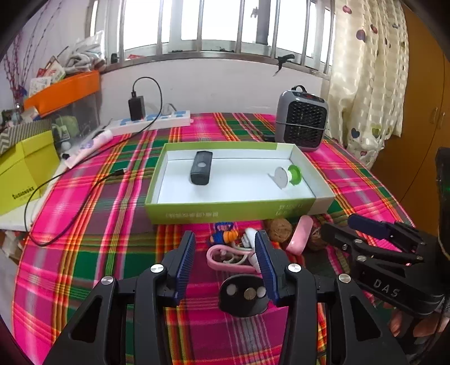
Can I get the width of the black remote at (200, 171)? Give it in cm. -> The real width of the black remote at (200, 171) is roughly 2.7 centimetres.
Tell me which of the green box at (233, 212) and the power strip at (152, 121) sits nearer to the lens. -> Of the green box at (233, 212) and the power strip at (152, 121), the lower depth value goes to the green box.
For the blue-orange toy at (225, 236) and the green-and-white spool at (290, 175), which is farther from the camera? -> Comparing the blue-orange toy at (225, 236) with the green-and-white spool at (290, 175), the object at greater depth is the green-and-white spool.
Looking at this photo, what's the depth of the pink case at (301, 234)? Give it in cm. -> The pink case at (301, 234) has a depth from the camera of 16.9 centimetres.
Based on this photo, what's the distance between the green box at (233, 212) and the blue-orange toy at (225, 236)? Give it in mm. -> In the real scene, the green box at (233, 212) and the blue-orange toy at (225, 236) are separated by 33 millimetres, point to point.
